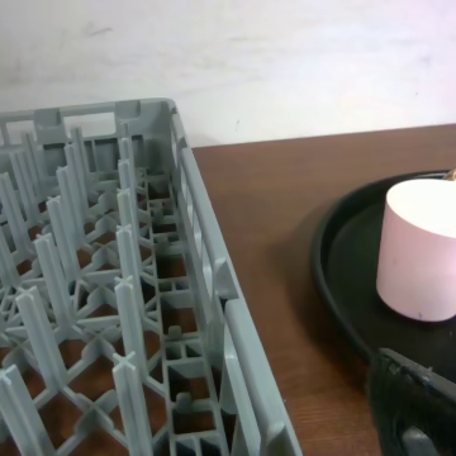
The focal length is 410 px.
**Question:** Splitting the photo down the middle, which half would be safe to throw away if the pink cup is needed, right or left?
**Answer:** Left.

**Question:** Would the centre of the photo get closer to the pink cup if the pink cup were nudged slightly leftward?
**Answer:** Yes.

